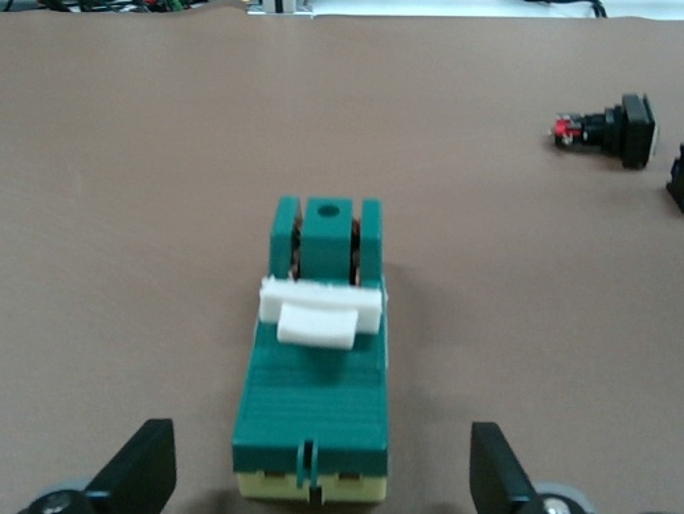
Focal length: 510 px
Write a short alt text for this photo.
A teal electrical knife switch with a white handle lies on a brown surface in front of a gripper.

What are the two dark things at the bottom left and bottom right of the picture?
The black fingers of a gripper

Could you estimate how far the load switch at x=318, y=370 is from the camera? [centimeters]
15.5 cm

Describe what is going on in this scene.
A teal switch with a white handle and a pale yellow base sits on a plain brown surface, with two black gripper fingers at the bottom of the view. A small black part with a red end lies to the upper right, and another dark object is cut off at the right edge. Some wires can be seen along the top edge.

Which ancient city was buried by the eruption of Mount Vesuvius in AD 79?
The Roman city of Pompeii was buried by that eruption, along with nearby towns such as Herculaneum.

